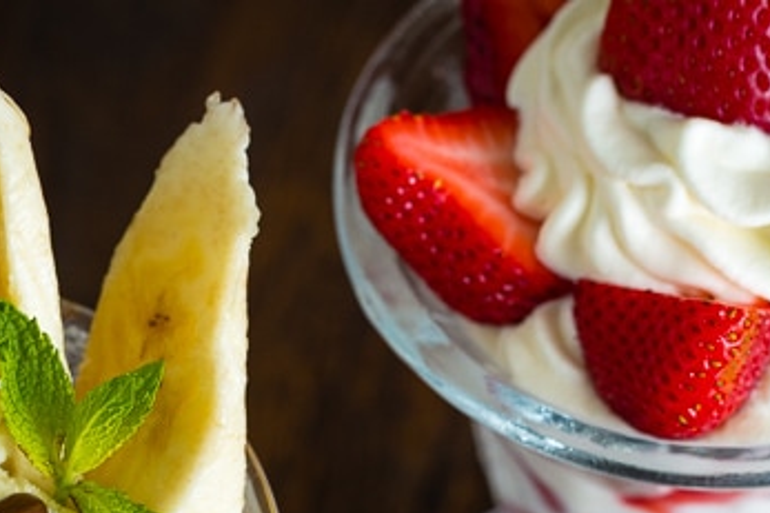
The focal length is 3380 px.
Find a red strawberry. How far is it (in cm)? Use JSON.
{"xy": [456, 209], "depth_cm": 46.5}
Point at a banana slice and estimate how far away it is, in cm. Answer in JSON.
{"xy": [185, 332], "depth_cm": 41.8}
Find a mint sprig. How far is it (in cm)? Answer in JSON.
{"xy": [80, 451], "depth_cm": 40.9}
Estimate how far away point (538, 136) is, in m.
0.476
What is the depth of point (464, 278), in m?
0.469
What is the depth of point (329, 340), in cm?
57.6
